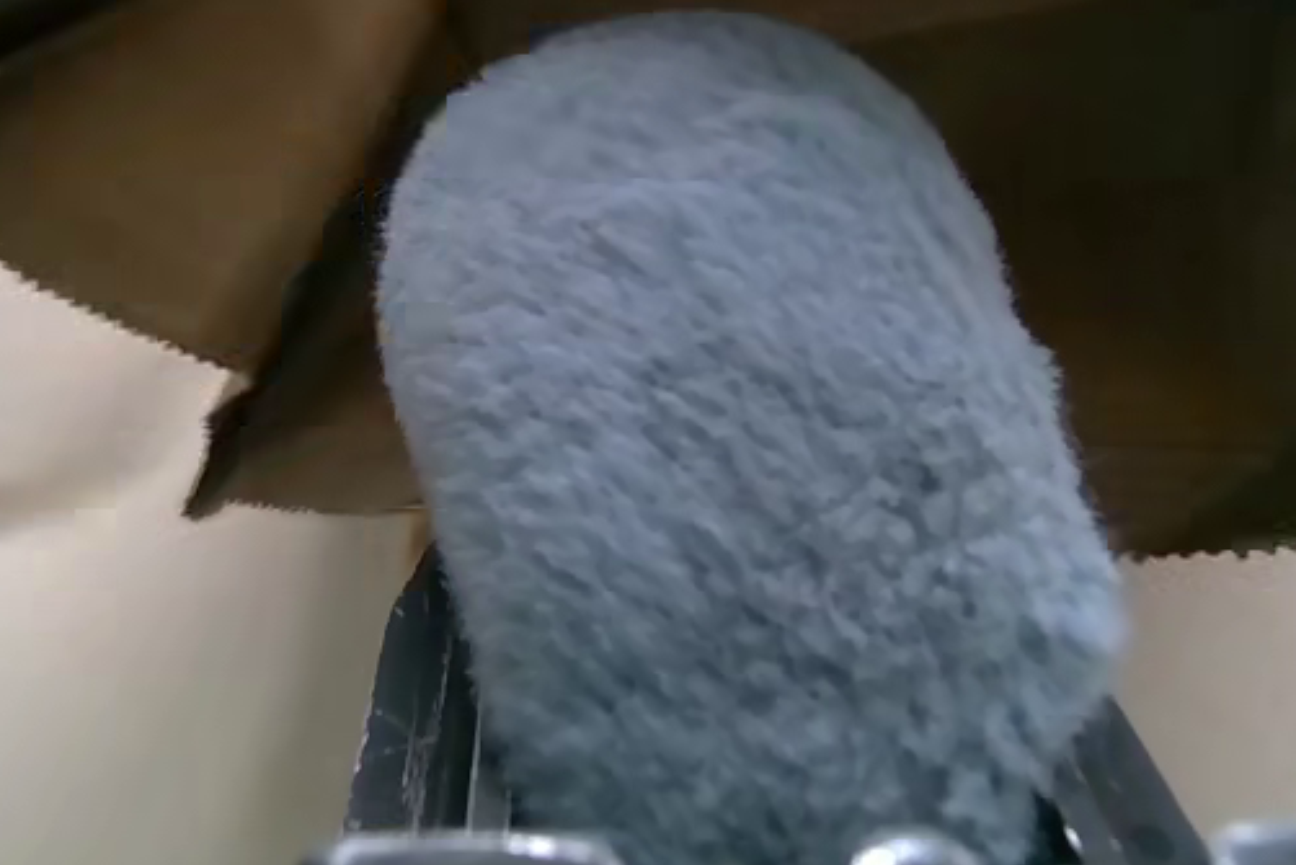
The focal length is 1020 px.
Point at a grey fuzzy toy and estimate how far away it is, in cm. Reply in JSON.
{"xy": [780, 566], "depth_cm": 5.5}
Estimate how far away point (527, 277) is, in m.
0.060
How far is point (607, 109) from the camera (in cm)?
6.5
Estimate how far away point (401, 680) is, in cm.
6.1
